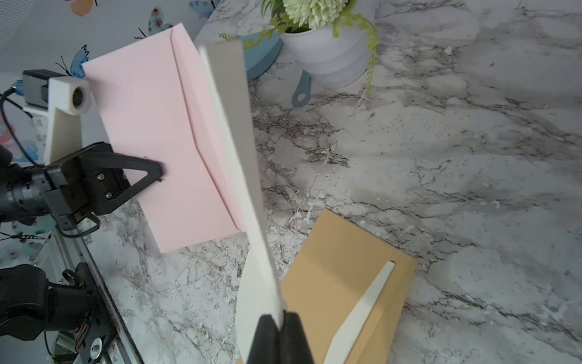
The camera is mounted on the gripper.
Distance from camera: which is greater, the white pot near x=328, y=54 or the cream strip near x=360, y=314?
The white pot
Distance from camera: which is greater, the surface at x=249, y=32 or the surface at x=132, y=242?
The surface at x=249, y=32
Distance from camera: which is greater, the surface at x=95, y=258 or the surface at x=573, y=242?
The surface at x=95, y=258
Distance from camera: which is greater, the surface at x=503, y=31 or the surface at x=7, y=52?
The surface at x=7, y=52
What depth does the camera see the surface at x=383, y=97 at? Roughly is fine. Spell it out.
Fourteen inches
Compute the norm of the vector from the surface at x=7, y=52 to the white pot near x=328, y=54. Roughly is fine. Spell it out.
Twenty-five inches
how far away is the surface at x=503, y=31 from the cream strip near x=360, y=314
Roughly is fine. Spell it out.
Fourteen inches
